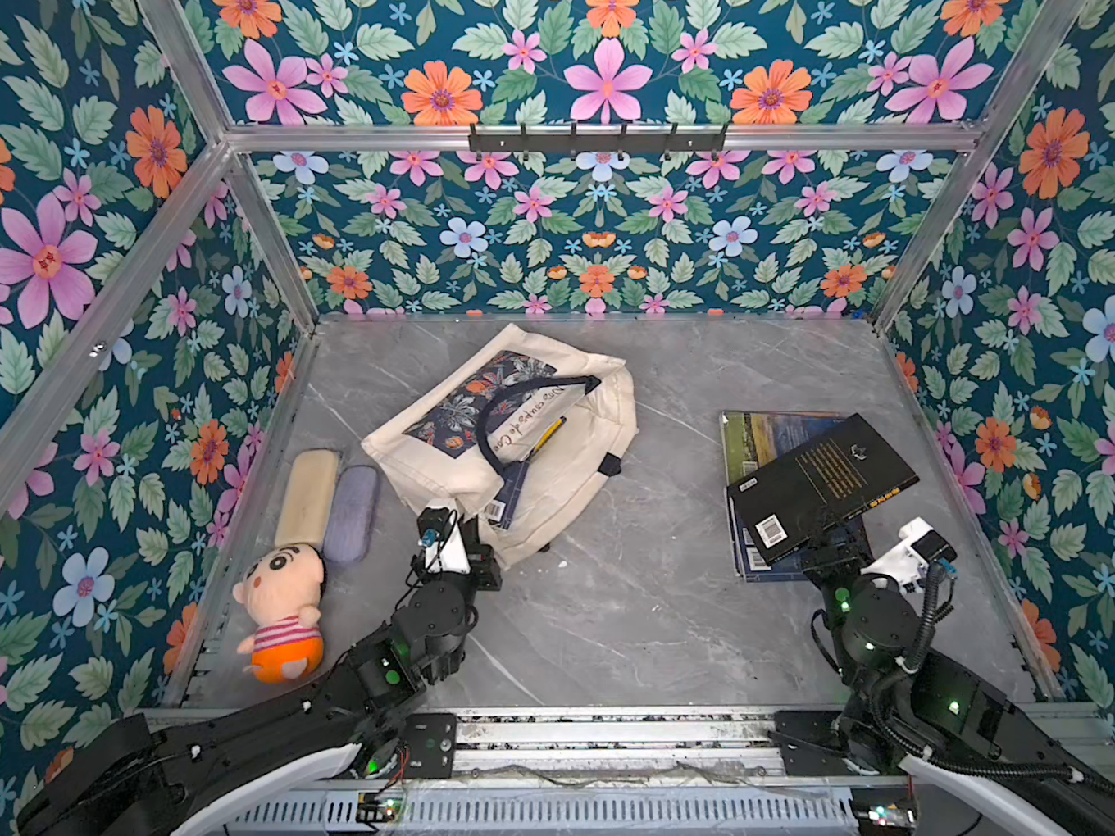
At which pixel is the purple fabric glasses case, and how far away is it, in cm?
(355, 492), 94.7 cm
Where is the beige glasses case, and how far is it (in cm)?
(304, 511), 91.3 cm
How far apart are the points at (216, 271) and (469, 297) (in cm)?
44.8
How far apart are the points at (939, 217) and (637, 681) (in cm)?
91.3
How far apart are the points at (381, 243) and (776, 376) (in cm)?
78.3
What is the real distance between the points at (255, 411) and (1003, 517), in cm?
127.1
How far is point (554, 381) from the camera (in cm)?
93.4
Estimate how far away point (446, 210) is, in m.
1.073
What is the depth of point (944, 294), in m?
1.077
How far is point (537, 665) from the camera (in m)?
0.823
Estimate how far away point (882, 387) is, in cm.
112.7
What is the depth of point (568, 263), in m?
1.163
